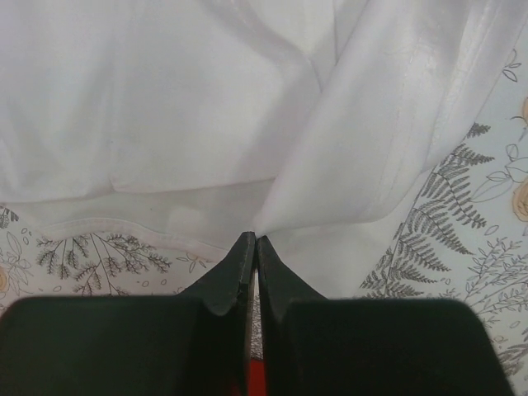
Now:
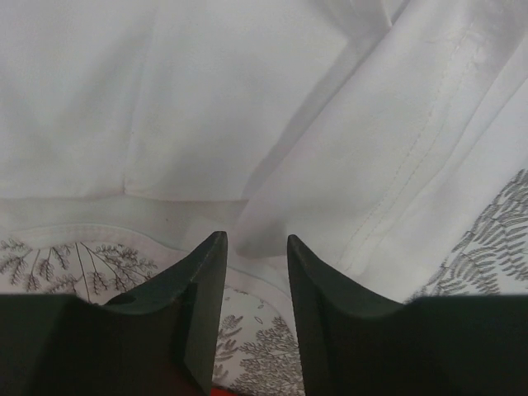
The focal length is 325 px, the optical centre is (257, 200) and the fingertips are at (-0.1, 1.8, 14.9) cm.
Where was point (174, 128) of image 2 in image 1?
[143, 134]
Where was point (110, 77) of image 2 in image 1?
[90, 100]
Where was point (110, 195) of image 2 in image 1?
[103, 193]
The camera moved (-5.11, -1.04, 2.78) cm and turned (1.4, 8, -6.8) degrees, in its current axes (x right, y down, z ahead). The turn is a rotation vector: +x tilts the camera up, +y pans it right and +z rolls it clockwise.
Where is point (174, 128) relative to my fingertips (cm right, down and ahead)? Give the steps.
In image 1: (143, 134)
Lens distortion: small
Corrected for the turn = (143, 134) rotated by (-1.4, -8, 6.8) degrees = (99, 122)
Parallax in x = 99 - 174 = -75 px
Pixels from centre = 99 - 257 = -158 px
Depth = (focal length · move right - pixels from centre · move ahead) / parallax = (325 · (-5.11) - (-158) · 2.78) / (-75) = (-1660.75 - (-439.24)) / (-75) = -1221.51 / (-75) = 16.3 cm
Right of the camera = (x - centre x) · depth / focal length = (174 - 257) · 16.3 / 325 = -4.2 cm
Down from the camera = (y - centre y) · depth / focal length = (128 - 200) · 16.3 / 325 = -3.6 cm
From the fingertips = (right, down, depth) - fingertips = (-4.2, -3.6, 16.3) - (-0.1, 1.8, 14.9) = (-4.1, -5.4, 1.4) cm
Would closing now pinch that exact spot? no
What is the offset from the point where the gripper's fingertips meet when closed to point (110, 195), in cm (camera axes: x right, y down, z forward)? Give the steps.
In image 1: (103, 193)
Lens distortion: small
Corrected for the turn = (103, 193) rotated by (-1.4, -8, 6.8) degrees = (45, 178)
Parallax in x = 45 - 110 = -65 px
Pixels from centre = 45 - 257 = -212 px
Depth = (focal length · move right - pixels from centre · move ahead) / parallax = (325 · (-5.11) - (-212) · 2.78) / (-65) = (-1660.75 - (-589.36)) / (-65) = -1071.39 / (-65) = 16.5 cm
Right of the camera = (x - centre x) · depth / focal length = (110 - 257) · 16.5 / 325 = -7.5 cm
Down from the camera = (y - centre y) · depth / focal length = (195 - 200) · 16.5 / 325 = -0.3 cm
From the fingertips = (right, down, depth) - fingertips = (-7.5, -0.3, 16.5) - (-0.1, 1.8, 14.9) = (-7.4, -2.1, 1.6) cm
Would closing now pinch that exact spot? no
